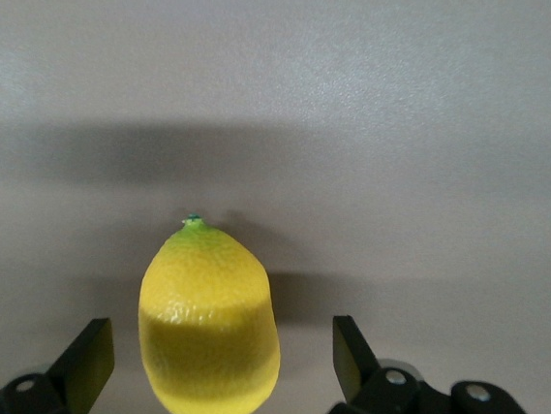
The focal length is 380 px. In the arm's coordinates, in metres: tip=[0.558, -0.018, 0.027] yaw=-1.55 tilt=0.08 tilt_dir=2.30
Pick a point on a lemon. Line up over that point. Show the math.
Lemon: pixel (210, 349)
Where the gripper would land: (223, 322)
Error right in the picture: about -0.002 m
Error up in the picture: about 0.000 m
Picture right, in the arm's axes = (cos(yaw), sin(yaw)) = (cos(-1.55), sin(-1.55)) = (0.021, -1.000)
Picture up, in the arm's axes = (-sin(yaw), cos(yaw)) = (1.000, 0.021)
Move = error right * picture right + error up * picture up = -0.002 * (0.021, -1.000) + 0.000 * (1.000, 0.021) = (0.000, 0.002) m
Target = tip + move = (0.558, -0.018) + (0.000, 0.002) = (0.558, -0.016) m
Distance to move = sqrt(0.000^2 + 0.002^2) = 0.002 m
Lined up before moving (within 0.02 m)? 0.002 < 0.02, so yes
